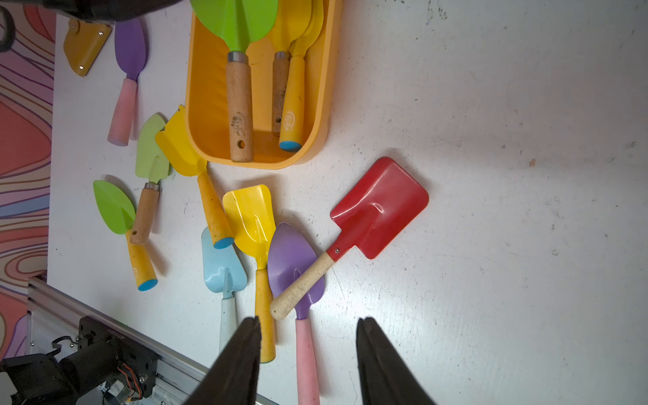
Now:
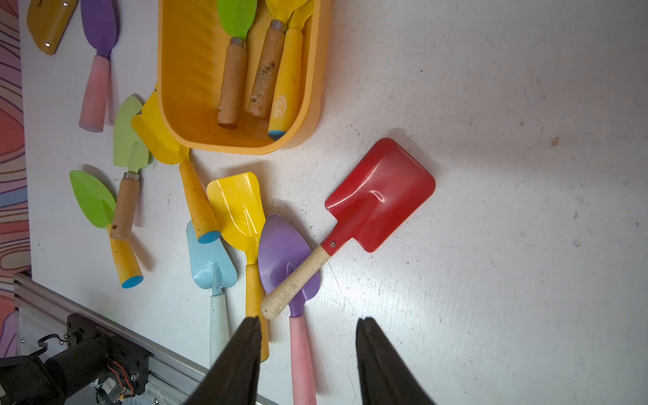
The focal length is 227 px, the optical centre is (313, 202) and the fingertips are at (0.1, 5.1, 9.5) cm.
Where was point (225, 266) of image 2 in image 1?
[236, 270]
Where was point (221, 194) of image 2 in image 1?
[235, 204]
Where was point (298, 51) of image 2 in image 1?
[301, 75]
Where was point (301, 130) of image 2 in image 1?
[311, 148]
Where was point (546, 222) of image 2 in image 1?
[527, 233]
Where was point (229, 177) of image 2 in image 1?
[243, 188]
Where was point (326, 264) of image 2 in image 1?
[330, 270]
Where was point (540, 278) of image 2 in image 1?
[524, 284]
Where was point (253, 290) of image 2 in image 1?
[262, 294]
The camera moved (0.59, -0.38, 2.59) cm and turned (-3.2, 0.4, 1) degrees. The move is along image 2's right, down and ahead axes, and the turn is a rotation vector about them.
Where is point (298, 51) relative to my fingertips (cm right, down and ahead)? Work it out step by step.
Match in image 1: (301, 75)
Lens distortion: small, but non-square pixels can throw off triangulation
Depth ≈ 22.8 cm
Right of the camera ≈ -1.5 cm
Down from the camera ≈ -14.1 cm
From the fingertips = (right, down, depth) - fingertips = (-1.5, -14.1, 22.8) - (0.1, 5.1, 9.5) = (-1.6, -19.2, 13.3) cm
If I closed now, would that point be between the fingertips? no
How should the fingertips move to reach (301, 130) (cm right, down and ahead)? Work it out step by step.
Match in image 1: (311, 148)
Lens distortion: small
With the camera's turn undone = (311, 148) rotated by (3.2, -0.4, -1) degrees = (308, 134)
Parallax in x = 308 - 301 = 7 px, too small to triangulate
Depth ≈ 20.3 cm
Right of the camera ≈ -1.1 cm
Down from the camera ≈ -6.0 cm
From the fingertips = (right, down, depth) - fingertips = (-1.1, -6.0, 20.3) - (0.1, 5.1, 9.5) = (-1.2, -11.1, 10.8) cm
If I closed now, would that point be between the fingertips? no
